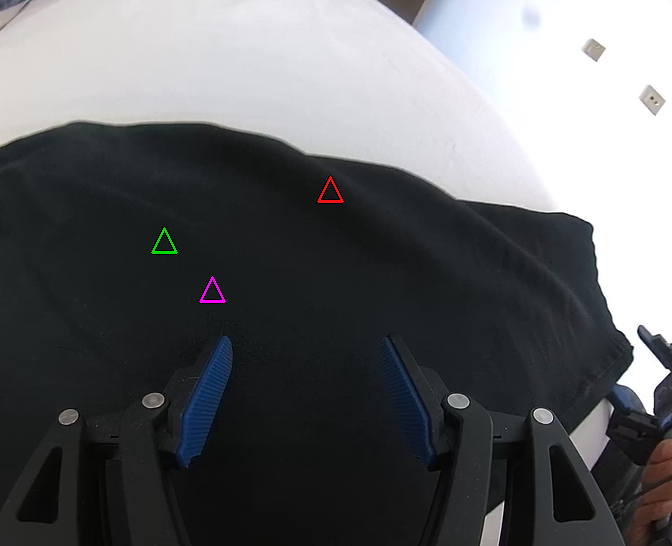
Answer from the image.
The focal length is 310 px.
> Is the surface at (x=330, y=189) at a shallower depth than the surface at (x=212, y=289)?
no
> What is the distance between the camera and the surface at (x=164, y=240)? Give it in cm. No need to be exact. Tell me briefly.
Depth: 15 cm.
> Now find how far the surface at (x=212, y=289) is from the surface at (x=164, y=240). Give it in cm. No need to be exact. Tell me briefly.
Straight line: 4 cm.
